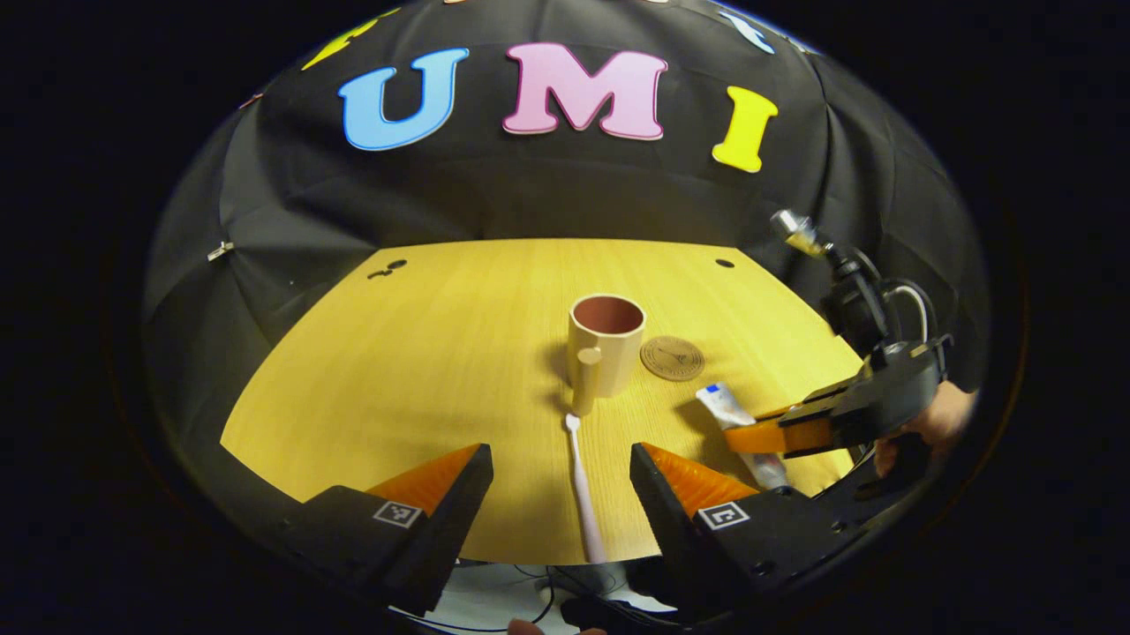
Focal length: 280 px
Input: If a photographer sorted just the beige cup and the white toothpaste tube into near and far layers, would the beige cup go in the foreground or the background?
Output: The background
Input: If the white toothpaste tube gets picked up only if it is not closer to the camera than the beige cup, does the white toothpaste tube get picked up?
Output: No
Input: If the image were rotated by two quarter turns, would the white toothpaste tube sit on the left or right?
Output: Left
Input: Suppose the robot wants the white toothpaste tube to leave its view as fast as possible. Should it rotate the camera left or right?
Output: Left
